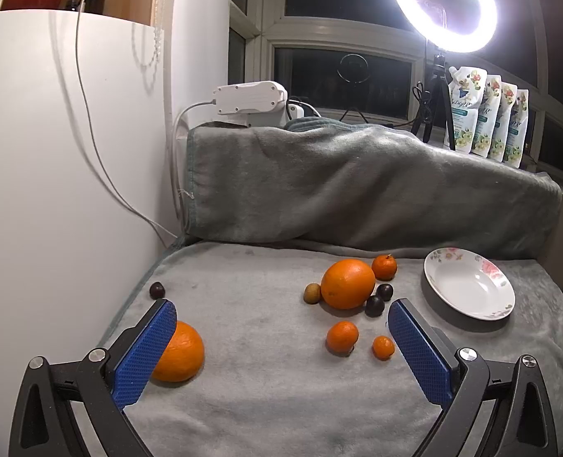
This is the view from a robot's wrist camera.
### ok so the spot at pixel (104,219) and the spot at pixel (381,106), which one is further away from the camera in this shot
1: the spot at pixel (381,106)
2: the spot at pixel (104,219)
1: the spot at pixel (381,106)

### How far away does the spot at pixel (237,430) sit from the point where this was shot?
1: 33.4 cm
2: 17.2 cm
2: 17.2 cm

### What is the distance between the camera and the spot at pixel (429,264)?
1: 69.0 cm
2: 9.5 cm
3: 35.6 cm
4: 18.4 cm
3: 35.6 cm

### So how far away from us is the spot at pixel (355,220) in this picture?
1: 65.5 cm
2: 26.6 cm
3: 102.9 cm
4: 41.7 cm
4: 41.7 cm

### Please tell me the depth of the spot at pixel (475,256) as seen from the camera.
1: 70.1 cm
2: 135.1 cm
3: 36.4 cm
3: 36.4 cm

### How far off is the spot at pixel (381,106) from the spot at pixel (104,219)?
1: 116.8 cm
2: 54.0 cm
1: 116.8 cm

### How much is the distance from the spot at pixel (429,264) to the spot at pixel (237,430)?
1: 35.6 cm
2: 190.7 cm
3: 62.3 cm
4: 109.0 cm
1: 35.6 cm

